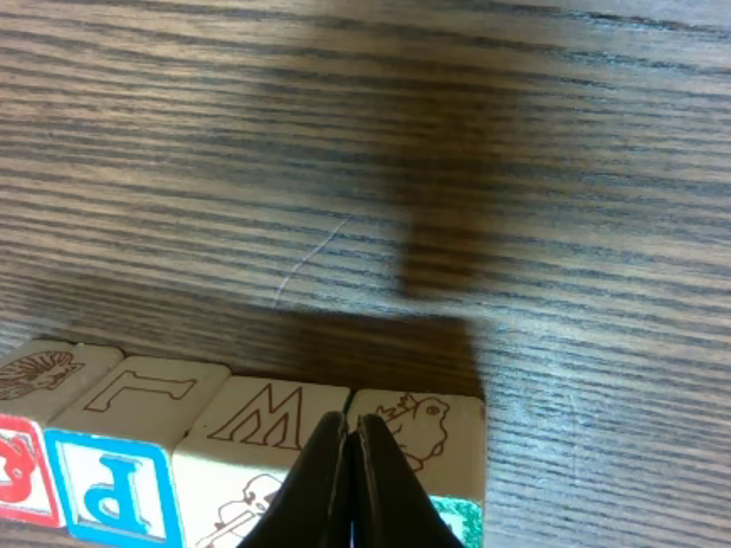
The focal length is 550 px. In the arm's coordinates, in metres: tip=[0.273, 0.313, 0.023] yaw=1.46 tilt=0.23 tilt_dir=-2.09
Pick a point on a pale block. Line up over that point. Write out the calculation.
Pale block: pixel (434, 422)
Going straight down, the gripper lands at: (378, 353)
Offset right in the picture ≈ 0.014 m
Offset up in the picture ≈ -0.009 m
Picture right, in the arm's axes = (cos(yaw), sin(yaw)) = (cos(1.46), sin(1.46)) = (0.111, 0.994)
Picture up, in the arm's axes = (-sin(yaw), cos(yaw)) = (-0.994, 0.111)
Move = offset right × picture right + offset up × picture up = 0.014 × (0.111, 0.994) + (-0.009) × (-0.994, 0.111) = (0.010, 0.013) m
Goal = tip + move = (0.273, 0.313) + (0.010, 0.013) = (0.283, 0.326) m
Distance to move = √(0.010² + 0.013²) = 0.016 m
Already lined up (within 0.02 m)? 0.016 < 0.02, so yes
